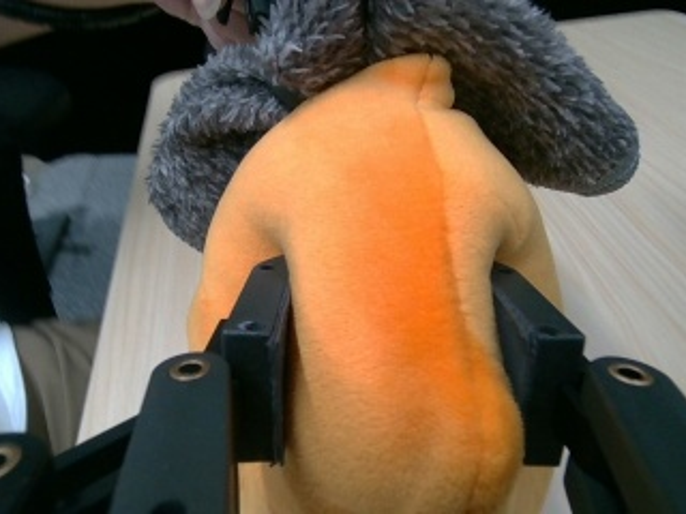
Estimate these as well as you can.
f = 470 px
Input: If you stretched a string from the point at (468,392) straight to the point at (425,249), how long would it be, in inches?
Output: About 0.9 in
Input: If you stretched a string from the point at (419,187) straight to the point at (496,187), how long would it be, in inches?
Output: About 0.6 in
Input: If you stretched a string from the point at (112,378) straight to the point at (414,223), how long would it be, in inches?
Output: About 8.0 in
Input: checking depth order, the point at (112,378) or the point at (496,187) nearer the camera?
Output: The point at (496,187)
